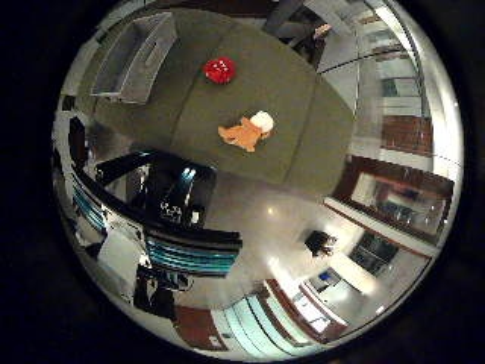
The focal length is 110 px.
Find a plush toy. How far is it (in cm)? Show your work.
Location: (253, 129)
Opposite edges: (227, 143), (273, 123)
Size in the image = sqrt((273 - 227)**2 + (143 - 123)**2) = 50 px
Physical size ~ 19.0 cm
Distance = focal length * physical size / size in the image = 110 * 19.0 / 50 = 41.8 cm
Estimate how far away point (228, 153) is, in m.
0.47
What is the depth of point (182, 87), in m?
0.36
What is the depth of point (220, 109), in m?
0.43
